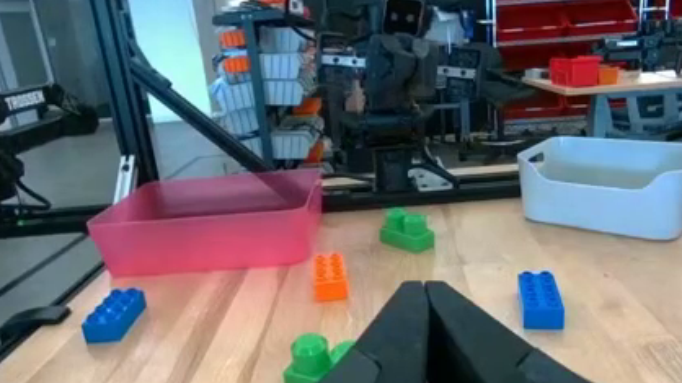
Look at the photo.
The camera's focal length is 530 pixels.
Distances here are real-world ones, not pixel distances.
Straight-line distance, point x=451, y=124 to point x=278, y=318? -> 4.14 meters.
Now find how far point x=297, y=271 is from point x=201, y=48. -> 4.64 meters.
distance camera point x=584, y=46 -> 3.71 meters.
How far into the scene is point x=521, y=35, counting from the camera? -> 3.77 meters.
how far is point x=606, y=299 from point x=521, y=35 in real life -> 3.70 meters.
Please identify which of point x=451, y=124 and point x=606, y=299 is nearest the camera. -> Point x=606, y=299.
